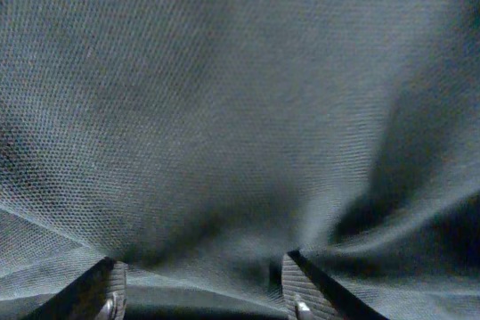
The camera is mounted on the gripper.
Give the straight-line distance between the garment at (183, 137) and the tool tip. Approx. 4.5 centimetres
